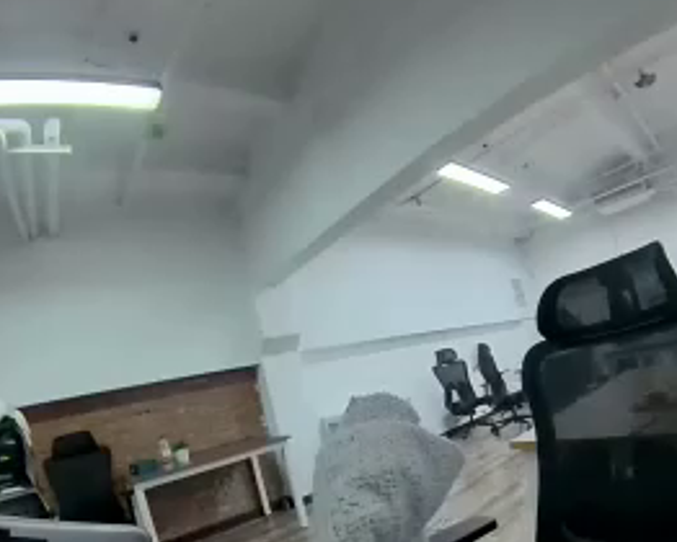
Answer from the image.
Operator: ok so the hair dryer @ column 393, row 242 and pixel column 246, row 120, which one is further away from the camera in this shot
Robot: not in this picture
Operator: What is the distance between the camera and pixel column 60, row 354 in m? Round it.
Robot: 2.5 m
